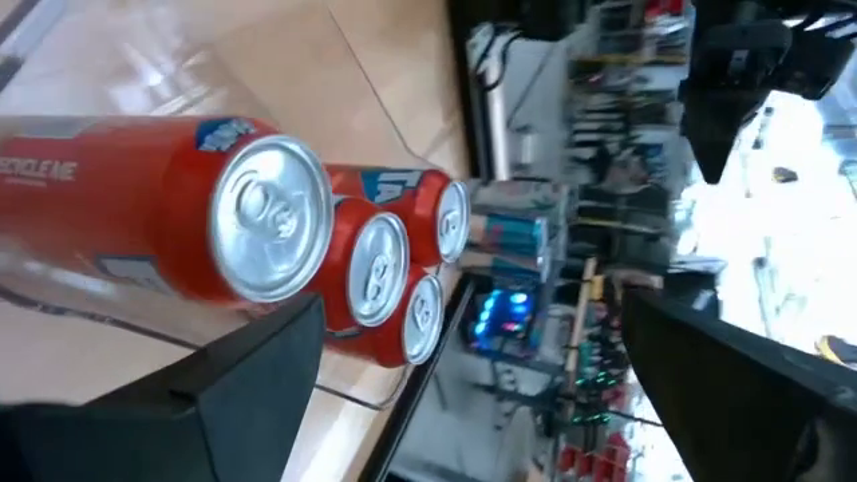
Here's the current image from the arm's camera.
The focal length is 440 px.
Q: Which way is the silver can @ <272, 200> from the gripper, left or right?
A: left
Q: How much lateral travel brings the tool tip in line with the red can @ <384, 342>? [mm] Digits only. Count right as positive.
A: -35
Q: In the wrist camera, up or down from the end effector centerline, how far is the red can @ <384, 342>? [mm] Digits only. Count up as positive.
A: -87
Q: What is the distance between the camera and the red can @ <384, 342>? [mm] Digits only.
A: 251
